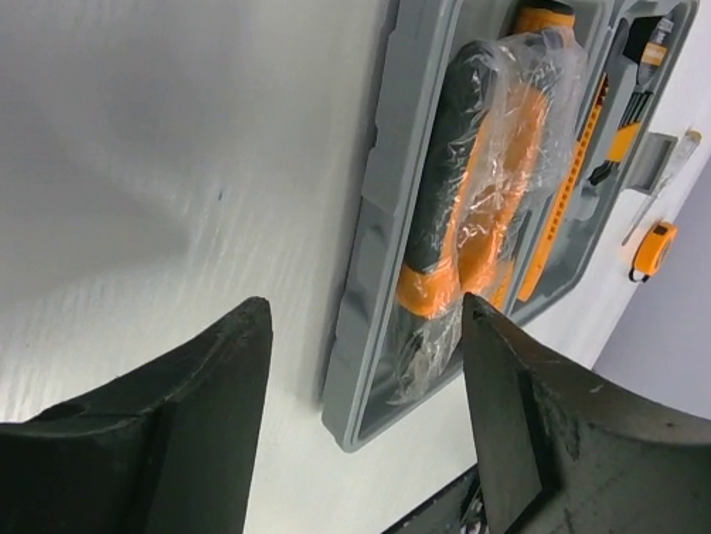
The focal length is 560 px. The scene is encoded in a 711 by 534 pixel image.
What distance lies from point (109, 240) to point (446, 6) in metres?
0.107

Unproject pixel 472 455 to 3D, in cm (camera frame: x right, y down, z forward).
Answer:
(10.9, 17.5, 52.2)

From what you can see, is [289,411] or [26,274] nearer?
[26,274]

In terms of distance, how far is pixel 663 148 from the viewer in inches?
13.86

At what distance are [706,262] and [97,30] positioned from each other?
0.850m

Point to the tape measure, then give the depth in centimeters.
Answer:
[653,251], 63.4 centimeters

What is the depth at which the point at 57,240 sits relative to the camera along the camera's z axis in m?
0.125

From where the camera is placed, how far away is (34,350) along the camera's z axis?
5.32 inches

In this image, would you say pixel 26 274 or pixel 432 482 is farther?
pixel 432 482

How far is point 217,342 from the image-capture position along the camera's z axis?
10.9cm

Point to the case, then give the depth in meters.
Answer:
(390,139), 0.172 meters

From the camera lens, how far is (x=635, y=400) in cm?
8.2

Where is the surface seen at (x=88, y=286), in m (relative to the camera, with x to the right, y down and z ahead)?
(-0.066, 0.005, 0.137)

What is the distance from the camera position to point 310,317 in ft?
0.703

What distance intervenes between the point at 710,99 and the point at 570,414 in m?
0.608

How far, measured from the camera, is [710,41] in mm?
442

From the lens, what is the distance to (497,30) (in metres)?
0.203

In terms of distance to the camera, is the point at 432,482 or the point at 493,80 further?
the point at 432,482

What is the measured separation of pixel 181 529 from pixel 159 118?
89 millimetres
